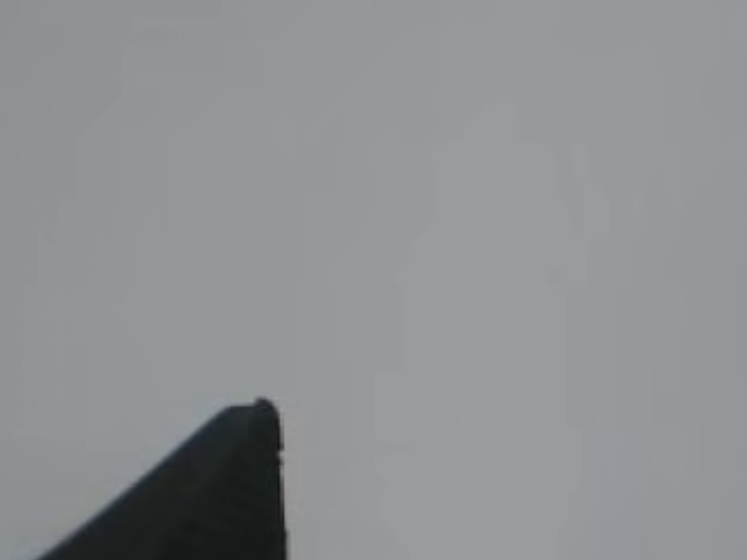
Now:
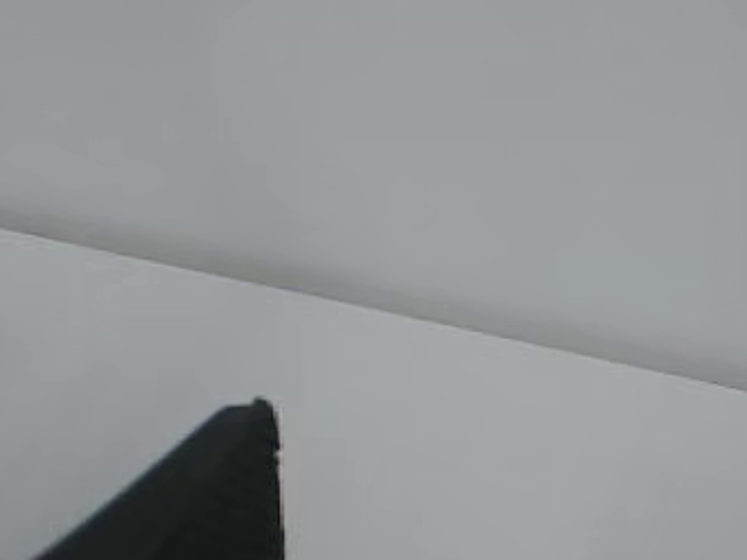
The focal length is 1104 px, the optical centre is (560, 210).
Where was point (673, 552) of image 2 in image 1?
out of view
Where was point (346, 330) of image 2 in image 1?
out of view
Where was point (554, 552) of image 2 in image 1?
out of view
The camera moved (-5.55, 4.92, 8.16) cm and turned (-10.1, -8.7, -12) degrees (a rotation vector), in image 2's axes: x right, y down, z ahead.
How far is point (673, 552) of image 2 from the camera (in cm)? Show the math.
Same point in image 1: out of view, so can't triangulate
Estimated depth ≈ 45.0 cm
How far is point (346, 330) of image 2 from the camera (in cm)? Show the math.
Same point in image 1: out of view, so can't triangulate
Estimated depth ≈ 55.8 cm
